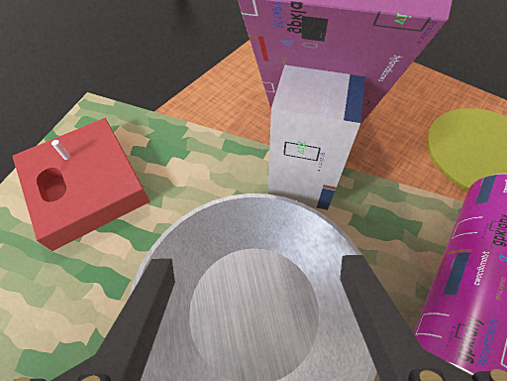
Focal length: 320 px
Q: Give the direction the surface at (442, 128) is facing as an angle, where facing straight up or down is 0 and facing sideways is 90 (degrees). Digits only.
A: 0
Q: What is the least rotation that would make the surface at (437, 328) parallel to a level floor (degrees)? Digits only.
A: 59
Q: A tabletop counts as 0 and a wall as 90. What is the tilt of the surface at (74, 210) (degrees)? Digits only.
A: 0
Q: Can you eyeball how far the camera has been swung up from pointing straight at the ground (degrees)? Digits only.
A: 32
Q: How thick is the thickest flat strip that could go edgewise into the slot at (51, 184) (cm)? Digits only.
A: 2
